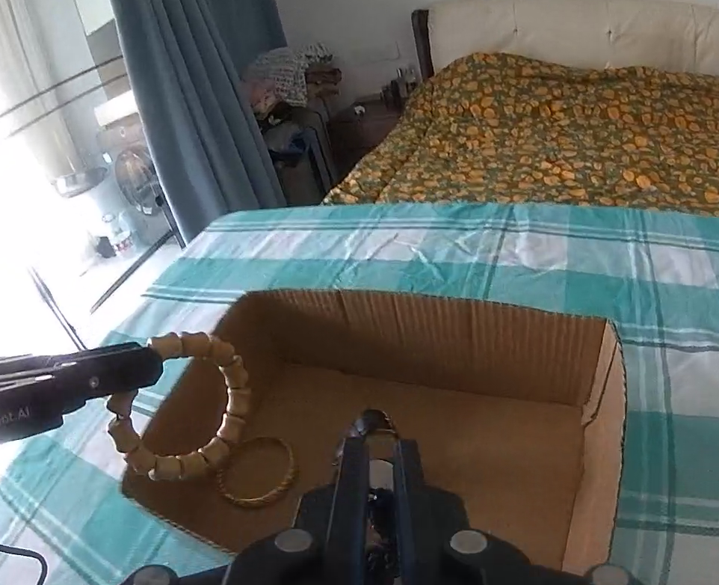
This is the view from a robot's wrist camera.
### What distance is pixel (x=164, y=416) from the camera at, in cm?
30.7 centimeters

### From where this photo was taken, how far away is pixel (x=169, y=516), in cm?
29.4 centimeters

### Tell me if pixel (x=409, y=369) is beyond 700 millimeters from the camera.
no

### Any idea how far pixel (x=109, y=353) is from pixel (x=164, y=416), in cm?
13.5 centimeters

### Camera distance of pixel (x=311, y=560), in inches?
2.7 inches

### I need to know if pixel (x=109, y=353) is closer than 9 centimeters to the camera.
no

